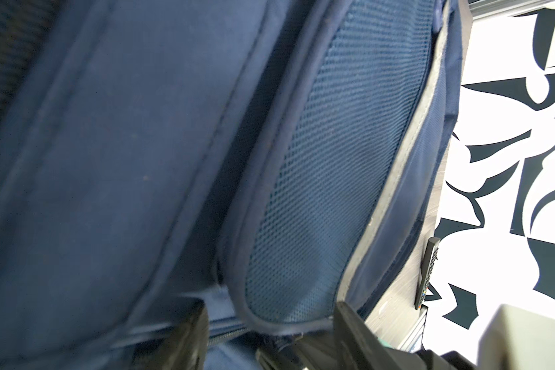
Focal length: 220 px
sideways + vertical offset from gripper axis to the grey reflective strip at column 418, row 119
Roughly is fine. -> 10 centimetres right / 6 centimetres up
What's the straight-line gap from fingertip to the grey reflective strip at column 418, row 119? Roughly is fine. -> 15 centimetres
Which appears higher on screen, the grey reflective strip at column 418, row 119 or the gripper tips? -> the grey reflective strip at column 418, row 119
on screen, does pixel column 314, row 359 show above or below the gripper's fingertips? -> below
